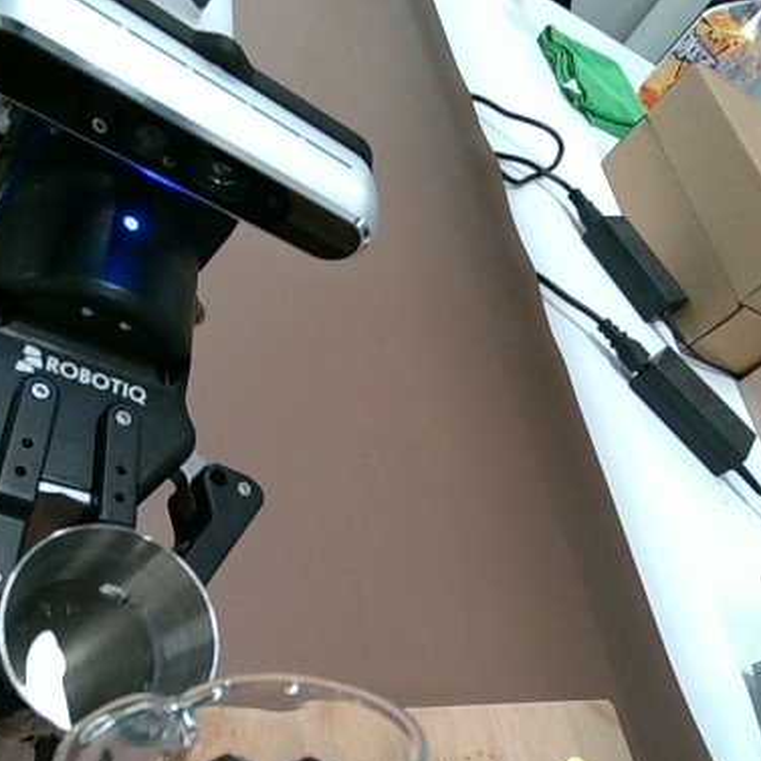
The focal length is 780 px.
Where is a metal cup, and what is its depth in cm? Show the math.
Location: (107, 618)
Edges: (1, 651), (201, 583)
Span in pixels = sqrt((201 - 1)**2 + (651 - 583)**2) = 211 px
Physical span ~ 5.1 cm
Distance from the camera = focal length * physical span / span in pixels = 780 * 5.1 / 211 = 18.9 cm
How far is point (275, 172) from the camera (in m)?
0.191
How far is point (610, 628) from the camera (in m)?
0.462
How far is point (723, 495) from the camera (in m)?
0.624
